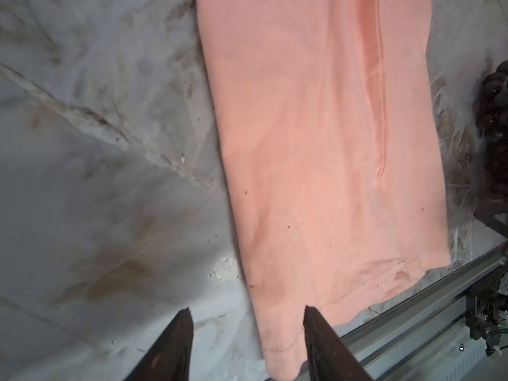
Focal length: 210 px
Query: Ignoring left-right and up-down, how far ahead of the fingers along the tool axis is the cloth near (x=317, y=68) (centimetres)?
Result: The cloth near (x=317, y=68): 12.2 cm.
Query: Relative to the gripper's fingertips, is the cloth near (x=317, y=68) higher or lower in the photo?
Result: In the photo, the cloth near (x=317, y=68) appears higher than the gripper's fingertips.
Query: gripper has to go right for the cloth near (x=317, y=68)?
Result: Yes.
